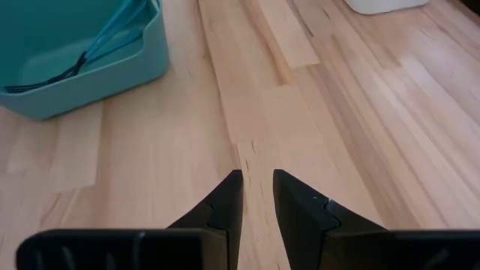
- How far forward until the jaws are level with the teal tray @ (50, 28)? Use a full sentence.
- Along where the gripper points, the separation between its tips and the teal tray @ (50, 28) is 9.5 inches.
- How big a vertical shift, in the end effector's frame, aims the gripper at the teal tray @ (50, 28)? Use a full sentence.
- The up/down move of the end effector in its own frame that lines it up with the teal tray @ (50, 28) is 3.0 inches up.
- Must the end effector translate rightward to align with the teal tray @ (50, 28)? True or false?
- false
